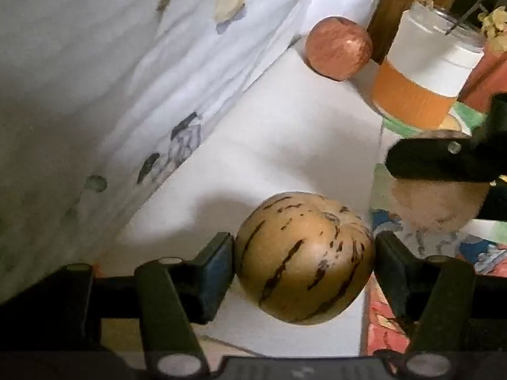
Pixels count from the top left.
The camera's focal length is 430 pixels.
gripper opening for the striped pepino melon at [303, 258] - 1.8 inches
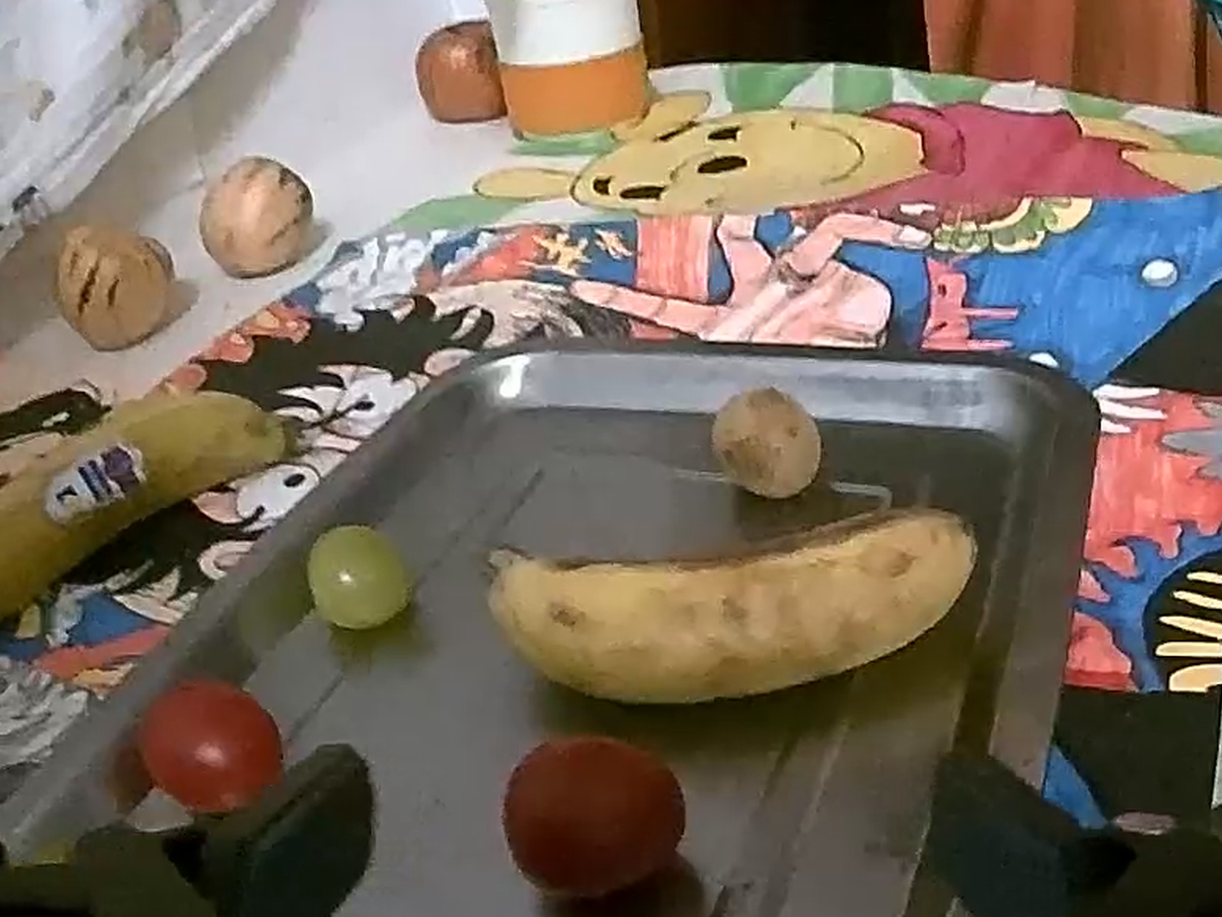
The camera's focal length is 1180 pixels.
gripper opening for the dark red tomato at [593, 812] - 1.3 inches
